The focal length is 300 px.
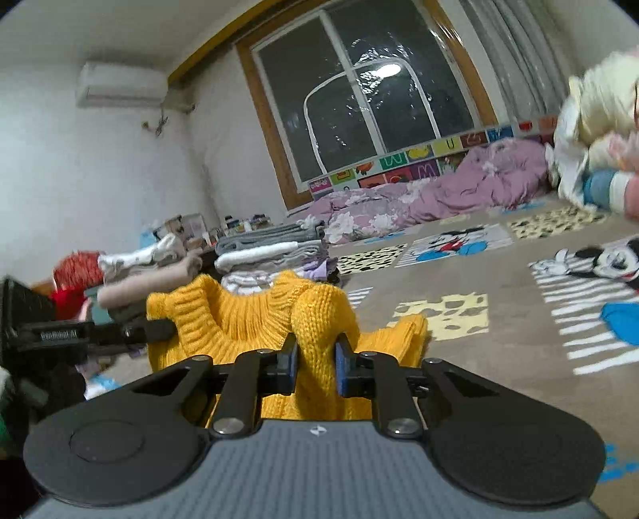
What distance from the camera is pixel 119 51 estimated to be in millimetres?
1485

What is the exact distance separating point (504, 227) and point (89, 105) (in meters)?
2.63

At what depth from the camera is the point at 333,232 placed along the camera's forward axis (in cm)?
159.1

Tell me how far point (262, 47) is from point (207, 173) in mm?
1208

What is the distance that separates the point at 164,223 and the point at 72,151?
0.92 meters

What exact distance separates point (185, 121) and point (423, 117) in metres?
2.07

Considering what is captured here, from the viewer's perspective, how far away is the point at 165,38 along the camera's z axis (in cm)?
164.1

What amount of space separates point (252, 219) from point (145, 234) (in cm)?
79.5

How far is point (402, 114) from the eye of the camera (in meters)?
1.59

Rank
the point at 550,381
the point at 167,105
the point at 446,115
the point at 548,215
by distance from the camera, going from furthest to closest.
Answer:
the point at 167,105
the point at 446,115
the point at 548,215
the point at 550,381

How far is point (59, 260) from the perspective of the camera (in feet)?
4.33

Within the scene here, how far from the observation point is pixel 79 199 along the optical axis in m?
1.47

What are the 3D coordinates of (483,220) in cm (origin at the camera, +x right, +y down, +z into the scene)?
(60.5, -17.4, 94.2)

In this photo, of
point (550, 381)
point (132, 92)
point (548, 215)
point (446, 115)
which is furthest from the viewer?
point (132, 92)

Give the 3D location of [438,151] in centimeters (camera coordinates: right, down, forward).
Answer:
(71.8, -68.5, 153.4)

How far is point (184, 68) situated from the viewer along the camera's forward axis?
6.716 feet

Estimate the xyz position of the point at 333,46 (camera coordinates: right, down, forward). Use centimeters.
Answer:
(12.7, -156.2, 165.4)

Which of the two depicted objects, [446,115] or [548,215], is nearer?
[548,215]

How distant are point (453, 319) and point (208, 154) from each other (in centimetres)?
255.0

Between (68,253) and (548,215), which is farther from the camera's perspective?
(68,253)

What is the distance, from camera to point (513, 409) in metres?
0.05

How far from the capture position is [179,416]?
0.06 metres

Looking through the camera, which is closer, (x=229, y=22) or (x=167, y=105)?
(x=229, y=22)
